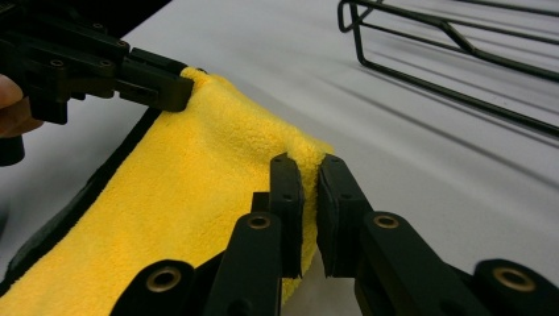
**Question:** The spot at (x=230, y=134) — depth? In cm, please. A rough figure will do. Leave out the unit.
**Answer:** 15

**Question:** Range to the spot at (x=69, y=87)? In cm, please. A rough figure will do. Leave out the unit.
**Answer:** 15

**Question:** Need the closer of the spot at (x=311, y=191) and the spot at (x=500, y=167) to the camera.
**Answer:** spot at (x=311, y=191)

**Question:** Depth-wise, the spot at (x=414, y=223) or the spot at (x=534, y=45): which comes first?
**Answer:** spot at (x=414, y=223)

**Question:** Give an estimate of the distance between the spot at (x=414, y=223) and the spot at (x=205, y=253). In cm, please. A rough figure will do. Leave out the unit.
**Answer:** 10

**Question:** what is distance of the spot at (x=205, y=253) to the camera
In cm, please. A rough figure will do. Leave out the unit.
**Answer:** 13

